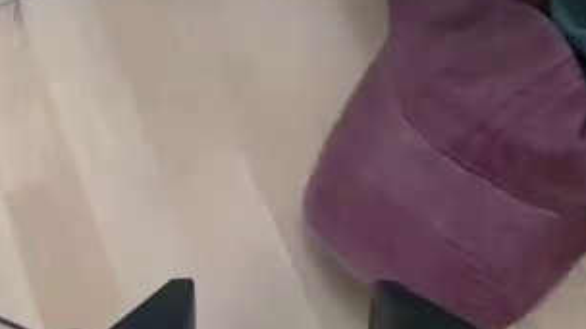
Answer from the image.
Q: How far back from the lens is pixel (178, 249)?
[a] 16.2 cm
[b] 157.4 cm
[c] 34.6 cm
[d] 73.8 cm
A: [c] 34.6 cm
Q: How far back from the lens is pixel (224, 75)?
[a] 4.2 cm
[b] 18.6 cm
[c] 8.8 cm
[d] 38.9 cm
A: [d] 38.9 cm
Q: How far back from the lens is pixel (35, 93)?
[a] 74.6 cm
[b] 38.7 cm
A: [b] 38.7 cm
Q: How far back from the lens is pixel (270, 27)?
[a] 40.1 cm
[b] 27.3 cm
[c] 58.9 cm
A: [a] 40.1 cm
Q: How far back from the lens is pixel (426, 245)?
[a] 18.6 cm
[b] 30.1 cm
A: [b] 30.1 cm
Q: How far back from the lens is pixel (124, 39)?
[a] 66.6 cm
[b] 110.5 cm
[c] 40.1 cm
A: [c] 40.1 cm
